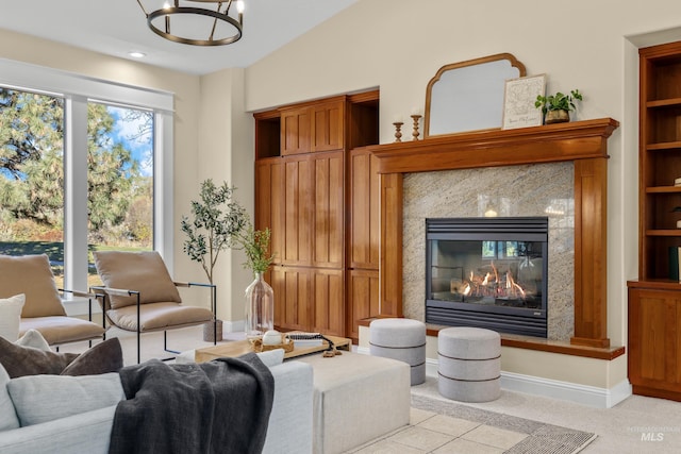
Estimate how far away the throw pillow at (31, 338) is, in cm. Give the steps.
Edges: (15, 342), (52, 350)
True span ≈ 12.9 cm
Span in the image = √((52 - 15)² + (350 - 342)²) = 38 px
Focal length ≈ 590 px
Distance from the camera = focal length × true span / span in the image = 590 × 12.9 / 38 = 200.3 cm
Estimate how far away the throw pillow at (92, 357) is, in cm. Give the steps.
Edges: (61, 372), (123, 364)
True span ≈ 19.7 cm
Span in the image = √((123 - 61)² + (372 - 364)²) = 63 px
Distance from the camera = focal length × true span / span in the image = 590 × 19.7 / 63 = 184.5 cm
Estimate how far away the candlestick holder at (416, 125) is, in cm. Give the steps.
Edges: (416, 114), (416, 140)
True span ≈ 21.8 cm
Span in the image = 140 - 114 = 26 px
Distance from the camera = focal length × true span / span in the image = 590 × 21.8 / 26 = 494.7 cm
